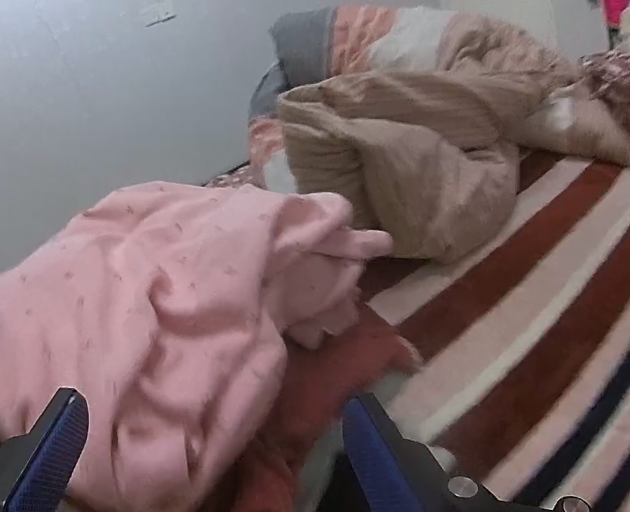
3D dist point (194, 216) to point (101, 318):
9.9 cm.
nearest pick (point (194, 216), point (101, 318)):
Point (101, 318).
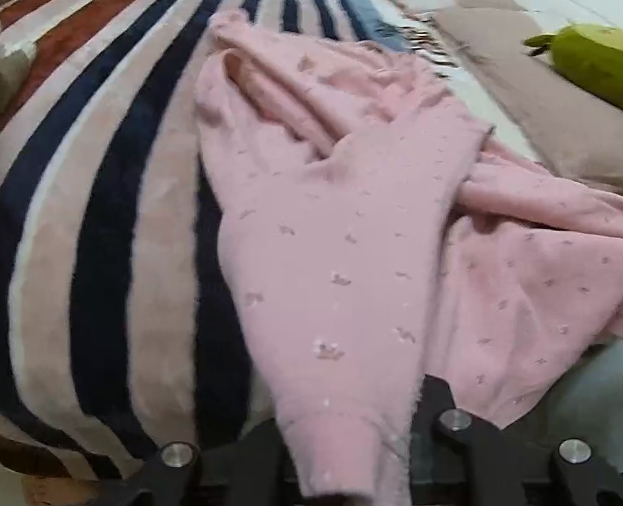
3D dist point (622, 41) to point (493, 26):
30.3 cm.
nearest pick (point (359, 117), point (121, 270)):
Point (121, 270).
